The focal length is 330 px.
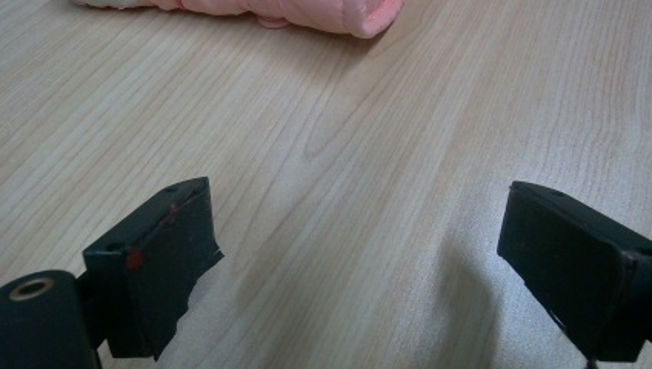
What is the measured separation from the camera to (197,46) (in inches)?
6.50

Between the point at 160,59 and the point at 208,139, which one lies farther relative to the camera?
the point at 160,59

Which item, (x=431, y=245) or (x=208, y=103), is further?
(x=208, y=103)

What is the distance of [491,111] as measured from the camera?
5.31 inches

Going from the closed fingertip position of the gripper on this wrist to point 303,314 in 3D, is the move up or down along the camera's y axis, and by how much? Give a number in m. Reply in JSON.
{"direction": "down", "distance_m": 0.034}

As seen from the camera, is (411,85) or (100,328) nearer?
(100,328)

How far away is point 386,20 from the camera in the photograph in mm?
146

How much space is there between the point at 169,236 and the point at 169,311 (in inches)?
0.68

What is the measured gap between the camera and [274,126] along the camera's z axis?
5.48 inches

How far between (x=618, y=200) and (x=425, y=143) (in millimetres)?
68

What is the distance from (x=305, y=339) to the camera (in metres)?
0.102

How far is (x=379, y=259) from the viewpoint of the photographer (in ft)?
0.366

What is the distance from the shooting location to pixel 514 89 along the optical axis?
0.139 m

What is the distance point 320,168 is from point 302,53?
0.064m

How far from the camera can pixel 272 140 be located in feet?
0.446

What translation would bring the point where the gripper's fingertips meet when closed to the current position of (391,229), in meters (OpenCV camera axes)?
(0.013, 0.008, 0.002)

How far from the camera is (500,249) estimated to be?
0.347 feet

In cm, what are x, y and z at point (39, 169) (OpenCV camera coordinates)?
(-12.0, -0.6, 13.8)

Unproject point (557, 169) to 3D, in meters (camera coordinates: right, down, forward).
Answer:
(0.085, -0.005, 0.121)

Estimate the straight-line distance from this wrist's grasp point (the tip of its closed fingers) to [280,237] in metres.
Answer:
0.028

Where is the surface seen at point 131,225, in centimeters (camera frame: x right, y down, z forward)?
(-4.1, 0.9, 7.1)

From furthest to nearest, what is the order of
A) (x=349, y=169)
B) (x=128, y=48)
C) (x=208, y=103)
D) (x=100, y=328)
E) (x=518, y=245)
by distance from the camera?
(x=128, y=48) → (x=208, y=103) → (x=349, y=169) → (x=518, y=245) → (x=100, y=328)

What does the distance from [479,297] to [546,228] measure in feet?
0.126

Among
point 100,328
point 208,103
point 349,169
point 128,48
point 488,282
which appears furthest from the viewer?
point 128,48

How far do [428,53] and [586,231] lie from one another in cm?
11.1

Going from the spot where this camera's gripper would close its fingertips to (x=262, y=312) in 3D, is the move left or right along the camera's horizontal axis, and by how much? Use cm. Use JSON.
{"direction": "left", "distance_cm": 3.0}

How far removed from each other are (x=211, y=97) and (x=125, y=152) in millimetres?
43
